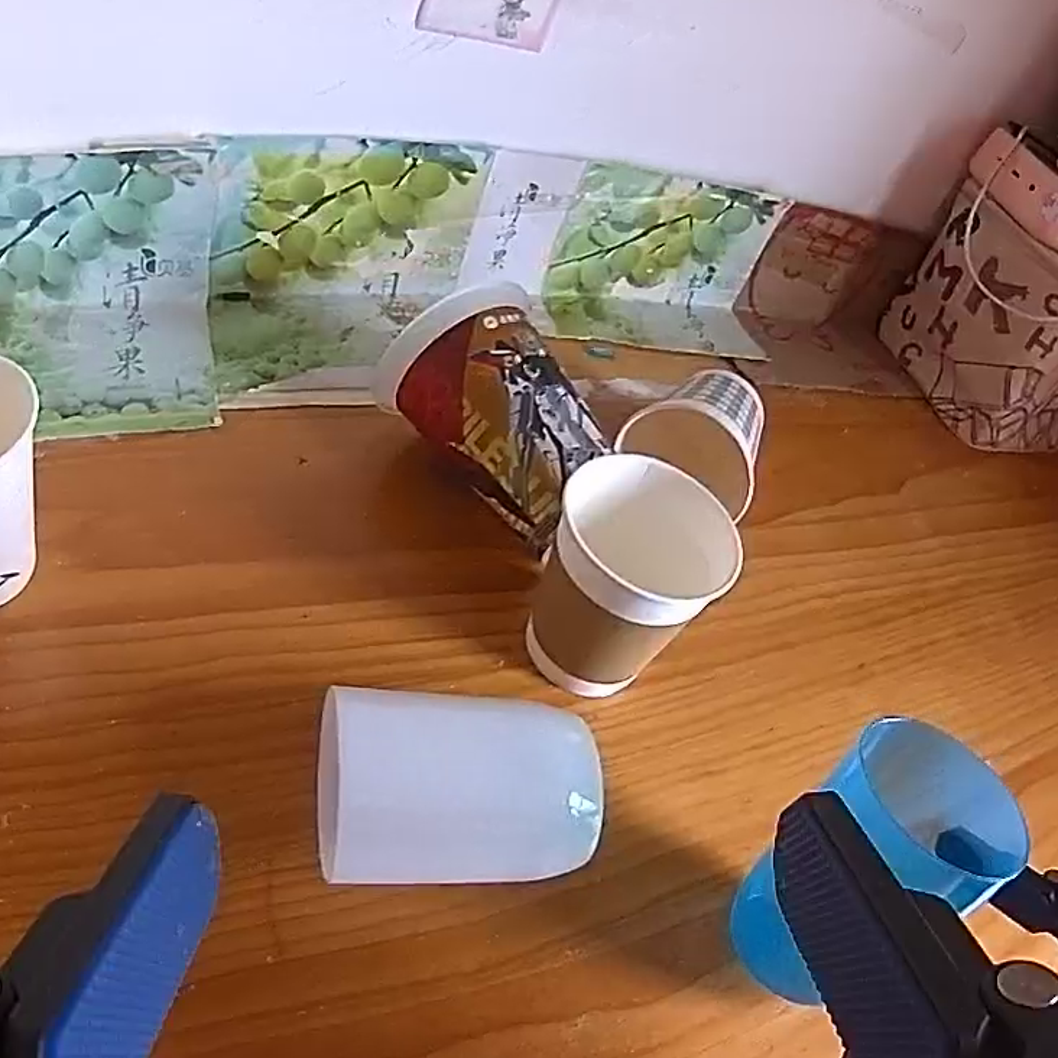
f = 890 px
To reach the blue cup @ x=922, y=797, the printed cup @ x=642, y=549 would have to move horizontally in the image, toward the right.
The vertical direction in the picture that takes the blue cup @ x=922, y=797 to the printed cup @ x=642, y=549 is up.
